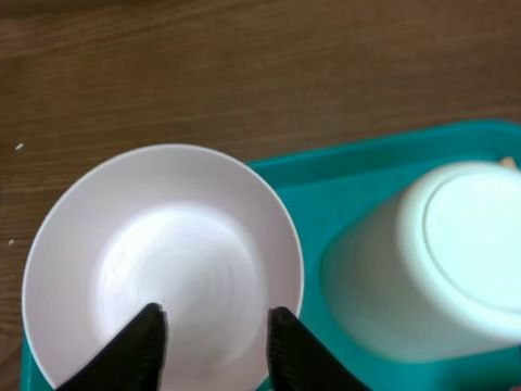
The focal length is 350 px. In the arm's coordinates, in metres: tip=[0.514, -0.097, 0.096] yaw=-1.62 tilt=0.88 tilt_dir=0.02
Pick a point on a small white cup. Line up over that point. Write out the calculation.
Small white cup: pixel (442, 273)
Going straight down, the gripper lands at: (229, 335)
Offset right in the picture ~ 0.067 m
Offset up in the picture ~ 0.014 m
Picture right, in the arm's axes = (cos(yaw), sin(yaw)) = (cos(-1.62), sin(-1.62)) = (-0.049, -0.999)
Picture up, in the arm's axes = (-sin(yaw), cos(yaw)) = (0.999, -0.049)
Move = offset right * picture right + offset up * picture up = 0.067 * (-0.049, -0.999) + 0.014 * (0.999, -0.049) = (0.011, -0.068) m
Target = tip + move = (0.514, -0.097) + (0.011, -0.068) = (0.525, -0.165) m
Length of the move = sqrt(0.011**2 + (-0.068)**2) = 0.069 m
Lined up before moving (within 0.02 m)? 0.069 >= 0.02, so no
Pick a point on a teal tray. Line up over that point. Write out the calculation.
Teal tray: pixel (333, 180)
Going straight down, the gripper lands at: (229, 335)
Offset right in the picture ~ 0.062 m
Offset up in the picture ~ 0.087 m
Picture right, in the arm's axes = (cos(yaw), sin(yaw)) = (cos(-1.62), sin(-1.62)) = (-0.049, -0.999)
Picture up, in the arm's axes = (-sin(yaw), cos(yaw)) = (0.999, -0.049)
Move = offset right * picture right + offset up * picture up = 0.062 * (-0.049, -0.999) + 0.087 * (0.999, -0.049) = (0.084, -0.066) m
Target = tip + move = (0.514, -0.097) + (0.084, -0.066) = (0.598, -0.163) m
Length of the move = sqrt(0.084**2 + (-0.066)**2) = 0.107 m
Lined up before moving (within 0.02 m)? 0.107 >= 0.02, so no
